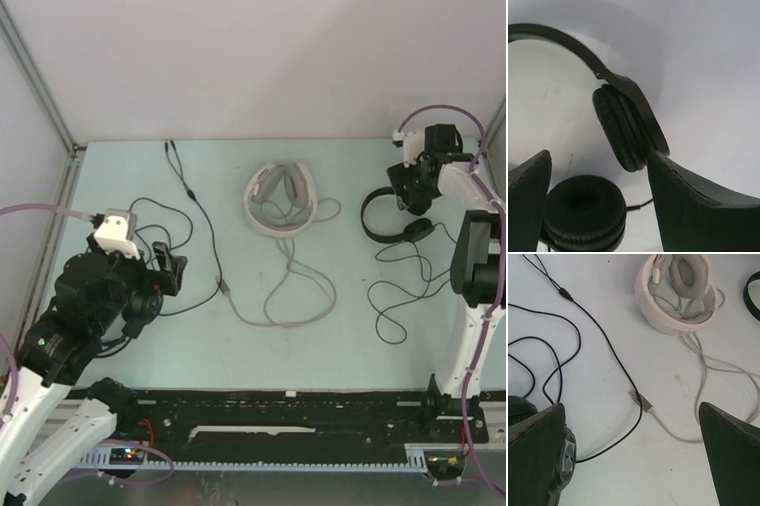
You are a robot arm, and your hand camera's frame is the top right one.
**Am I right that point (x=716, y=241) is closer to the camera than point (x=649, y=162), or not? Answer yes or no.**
yes

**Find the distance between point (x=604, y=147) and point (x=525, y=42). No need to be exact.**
115 mm

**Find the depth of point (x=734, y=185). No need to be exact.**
275 mm

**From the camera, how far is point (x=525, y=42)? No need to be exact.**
167 mm

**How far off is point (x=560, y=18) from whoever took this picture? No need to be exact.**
170 mm

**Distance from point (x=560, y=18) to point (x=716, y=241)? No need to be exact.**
176 mm

